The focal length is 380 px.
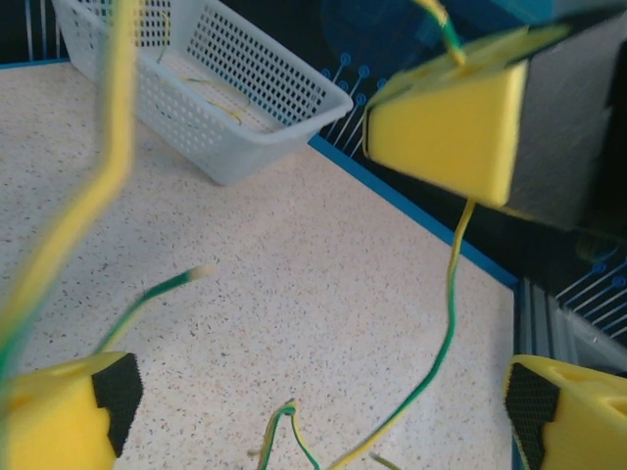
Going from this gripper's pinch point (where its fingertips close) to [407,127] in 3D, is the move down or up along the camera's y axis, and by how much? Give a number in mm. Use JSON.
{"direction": "up", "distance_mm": 63}

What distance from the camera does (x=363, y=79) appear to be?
2.009 ft

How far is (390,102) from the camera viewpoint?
0.335 feet

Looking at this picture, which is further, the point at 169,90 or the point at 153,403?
the point at 169,90

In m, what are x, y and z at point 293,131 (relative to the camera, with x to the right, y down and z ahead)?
(-0.022, -0.113, 0.420)

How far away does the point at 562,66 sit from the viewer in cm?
9.3

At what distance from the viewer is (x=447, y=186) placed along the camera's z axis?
0.103 m

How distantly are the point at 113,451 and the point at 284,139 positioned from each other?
351mm

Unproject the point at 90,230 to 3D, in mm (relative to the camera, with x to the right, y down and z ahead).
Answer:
(-203, -4, 346)

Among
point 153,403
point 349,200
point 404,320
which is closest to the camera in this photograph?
point 153,403

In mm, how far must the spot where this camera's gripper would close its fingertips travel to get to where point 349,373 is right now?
287

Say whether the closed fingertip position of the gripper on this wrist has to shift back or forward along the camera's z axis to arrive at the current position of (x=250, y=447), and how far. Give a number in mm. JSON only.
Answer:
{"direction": "forward", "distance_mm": 187}

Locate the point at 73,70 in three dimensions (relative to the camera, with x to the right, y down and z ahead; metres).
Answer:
(-0.313, -0.215, 0.493)

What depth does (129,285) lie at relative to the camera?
1.069 feet

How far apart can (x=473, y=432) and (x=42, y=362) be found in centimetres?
38.2

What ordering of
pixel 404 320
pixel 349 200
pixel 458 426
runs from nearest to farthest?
1. pixel 458 426
2. pixel 404 320
3. pixel 349 200

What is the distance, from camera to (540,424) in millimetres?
79

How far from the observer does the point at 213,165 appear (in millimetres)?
440

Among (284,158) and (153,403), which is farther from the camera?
(284,158)

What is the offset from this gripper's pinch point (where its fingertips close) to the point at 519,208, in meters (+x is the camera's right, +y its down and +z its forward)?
(0.055, -0.041, 0.010)

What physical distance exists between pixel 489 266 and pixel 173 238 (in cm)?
50.7

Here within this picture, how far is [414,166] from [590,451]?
0.233 feet

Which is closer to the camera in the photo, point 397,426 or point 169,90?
point 397,426

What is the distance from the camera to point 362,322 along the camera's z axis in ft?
1.358

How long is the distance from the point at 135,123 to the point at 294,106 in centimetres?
23.6

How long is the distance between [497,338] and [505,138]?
1.564 feet

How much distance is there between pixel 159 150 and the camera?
460mm
